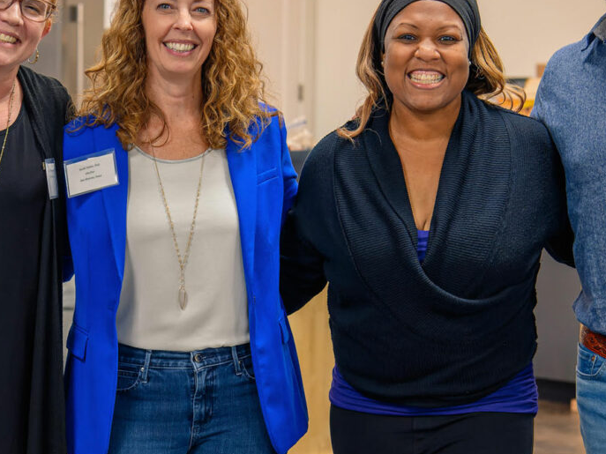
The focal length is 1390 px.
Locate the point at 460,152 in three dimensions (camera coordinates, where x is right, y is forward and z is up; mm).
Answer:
(265, 2376, 127)

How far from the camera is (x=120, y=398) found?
7.65ft

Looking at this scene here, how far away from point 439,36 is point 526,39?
24.9ft

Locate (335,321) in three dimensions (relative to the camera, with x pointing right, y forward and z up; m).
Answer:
(0.06, 2.42, -0.16)

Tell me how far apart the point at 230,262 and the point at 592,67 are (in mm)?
705

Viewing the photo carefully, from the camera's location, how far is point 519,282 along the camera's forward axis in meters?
2.36

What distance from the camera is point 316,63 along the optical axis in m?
11.1

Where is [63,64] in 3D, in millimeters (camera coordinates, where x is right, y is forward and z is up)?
(-1725, 9993, 1172)

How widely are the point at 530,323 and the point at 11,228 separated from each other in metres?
0.91

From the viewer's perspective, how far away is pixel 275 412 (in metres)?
2.39

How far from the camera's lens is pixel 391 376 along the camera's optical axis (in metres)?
2.32

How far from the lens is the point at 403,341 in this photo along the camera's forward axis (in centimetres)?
231

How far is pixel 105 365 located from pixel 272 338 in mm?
288

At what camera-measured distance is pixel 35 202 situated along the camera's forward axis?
239 cm

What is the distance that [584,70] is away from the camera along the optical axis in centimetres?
243

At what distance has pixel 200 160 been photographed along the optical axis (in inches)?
94.7

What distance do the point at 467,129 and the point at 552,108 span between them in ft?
0.56

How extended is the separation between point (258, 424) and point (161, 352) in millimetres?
218
